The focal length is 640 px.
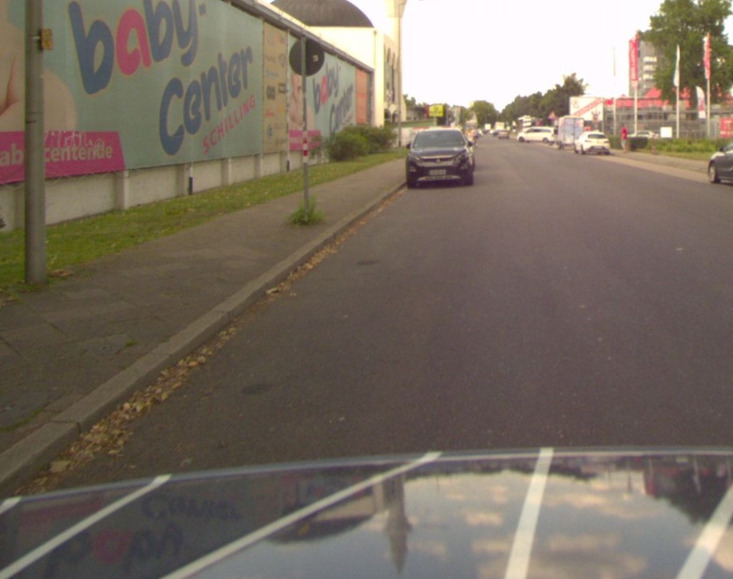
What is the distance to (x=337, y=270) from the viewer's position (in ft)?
27.8

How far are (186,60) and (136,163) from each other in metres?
4.37

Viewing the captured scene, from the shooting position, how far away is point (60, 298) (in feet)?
24.0

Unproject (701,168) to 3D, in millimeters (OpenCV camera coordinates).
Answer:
(13188, -4341, 22932)

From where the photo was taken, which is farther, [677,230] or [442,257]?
[677,230]

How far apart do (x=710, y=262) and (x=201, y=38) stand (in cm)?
2054

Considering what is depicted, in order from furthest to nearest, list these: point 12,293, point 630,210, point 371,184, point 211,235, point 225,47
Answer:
point 225,47
point 371,184
point 630,210
point 211,235
point 12,293

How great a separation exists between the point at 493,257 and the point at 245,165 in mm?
22410

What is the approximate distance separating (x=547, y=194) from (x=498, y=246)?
6.63 metres

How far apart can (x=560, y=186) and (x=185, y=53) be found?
1307cm

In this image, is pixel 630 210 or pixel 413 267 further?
pixel 630 210

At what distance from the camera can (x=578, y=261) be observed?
776 cm

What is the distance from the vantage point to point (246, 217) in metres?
12.8

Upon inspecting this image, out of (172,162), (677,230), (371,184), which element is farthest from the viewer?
(172,162)

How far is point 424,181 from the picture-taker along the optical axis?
17037 millimetres

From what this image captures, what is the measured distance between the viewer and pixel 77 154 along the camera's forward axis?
1747 centimetres

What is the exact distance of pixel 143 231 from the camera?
12254mm

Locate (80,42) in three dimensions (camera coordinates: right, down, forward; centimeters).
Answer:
(-667, -603, 1696)

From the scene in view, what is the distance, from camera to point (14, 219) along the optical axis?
22.4ft

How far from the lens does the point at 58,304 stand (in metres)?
7.09

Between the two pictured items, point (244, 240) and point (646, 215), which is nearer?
point (244, 240)

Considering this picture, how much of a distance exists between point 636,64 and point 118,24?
180 feet

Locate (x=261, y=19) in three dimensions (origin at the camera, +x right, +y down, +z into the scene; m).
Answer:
(-4.62, -11.91, 28.94)
